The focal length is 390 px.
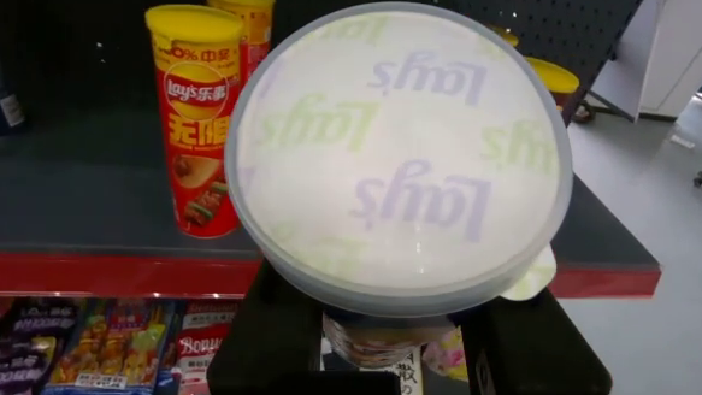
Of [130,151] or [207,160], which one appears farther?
[130,151]

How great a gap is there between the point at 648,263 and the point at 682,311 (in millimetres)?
1807

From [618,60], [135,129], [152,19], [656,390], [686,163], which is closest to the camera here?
[152,19]

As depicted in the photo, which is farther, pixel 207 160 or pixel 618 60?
pixel 618 60

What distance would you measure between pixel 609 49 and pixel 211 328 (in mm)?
856

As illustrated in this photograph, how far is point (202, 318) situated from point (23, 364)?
283mm

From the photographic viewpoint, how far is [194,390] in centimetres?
66.2

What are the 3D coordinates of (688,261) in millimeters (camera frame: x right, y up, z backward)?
(1834, -351, -2124)

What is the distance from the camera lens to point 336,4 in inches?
21.99

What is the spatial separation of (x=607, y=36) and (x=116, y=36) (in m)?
0.749

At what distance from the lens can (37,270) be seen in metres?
0.359

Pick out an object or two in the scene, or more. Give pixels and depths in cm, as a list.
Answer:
- red can (198, 117): 32.3 cm

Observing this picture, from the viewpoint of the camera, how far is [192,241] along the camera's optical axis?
399 mm

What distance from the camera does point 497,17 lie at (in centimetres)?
60.0

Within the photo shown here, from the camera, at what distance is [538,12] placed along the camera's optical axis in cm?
60.5

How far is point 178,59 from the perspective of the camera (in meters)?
0.294

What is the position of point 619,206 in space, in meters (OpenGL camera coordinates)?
(1.666, -0.057, -2.428)

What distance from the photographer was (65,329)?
70.3 centimetres
